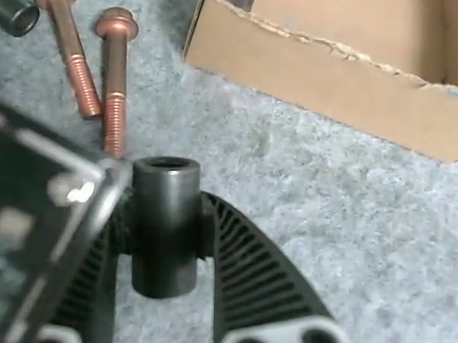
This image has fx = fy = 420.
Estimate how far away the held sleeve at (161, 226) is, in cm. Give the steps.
Physical span ≈ 2.0 cm
Edge pixels: (129, 232), (202, 220)
Apparent span = sqrt((202 - 129)^2 + (232 - 220)^2) = 74 px
Depth = focal length * physical span / apparent span = 420 * 2.0 / 74 = 11.4 cm
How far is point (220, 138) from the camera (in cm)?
19.2
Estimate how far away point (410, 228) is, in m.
0.191
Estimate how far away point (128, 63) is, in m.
0.201
